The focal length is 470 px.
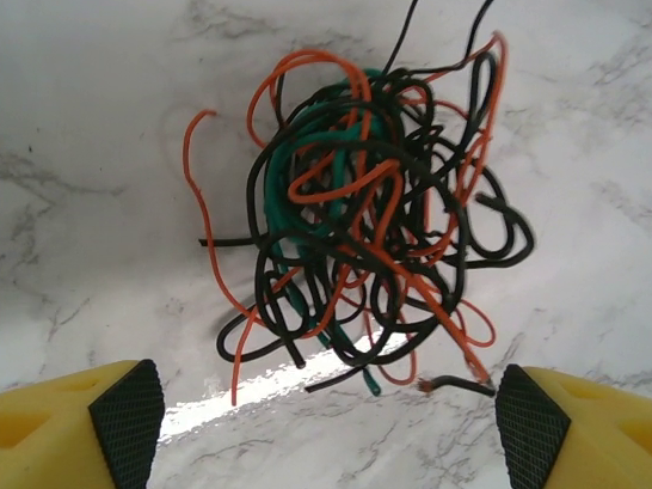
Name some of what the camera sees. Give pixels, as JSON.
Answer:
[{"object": "cables", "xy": [364, 221]}]

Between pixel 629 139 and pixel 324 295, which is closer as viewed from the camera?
pixel 324 295

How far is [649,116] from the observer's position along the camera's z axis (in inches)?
10.00

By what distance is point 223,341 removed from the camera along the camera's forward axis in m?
0.170

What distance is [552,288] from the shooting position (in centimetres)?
23.4

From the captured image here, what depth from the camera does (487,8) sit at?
0.208m

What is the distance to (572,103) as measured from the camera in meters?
0.231

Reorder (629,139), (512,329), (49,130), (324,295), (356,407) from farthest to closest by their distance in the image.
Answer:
(629,139) → (512,329) → (356,407) → (324,295) → (49,130)

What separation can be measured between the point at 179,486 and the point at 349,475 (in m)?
0.069

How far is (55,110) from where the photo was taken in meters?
0.147

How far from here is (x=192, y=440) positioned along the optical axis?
0.170 meters

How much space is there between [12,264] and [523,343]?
21.7 cm

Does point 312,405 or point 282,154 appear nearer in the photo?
point 282,154

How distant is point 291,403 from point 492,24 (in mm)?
187

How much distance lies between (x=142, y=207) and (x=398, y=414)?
0.445ft

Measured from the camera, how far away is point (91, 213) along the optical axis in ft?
0.500

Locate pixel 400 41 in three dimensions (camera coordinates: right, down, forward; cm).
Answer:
(3.1, -8.3, 19.1)

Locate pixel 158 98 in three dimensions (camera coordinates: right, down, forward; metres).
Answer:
(-0.057, -0.050, 0.158)
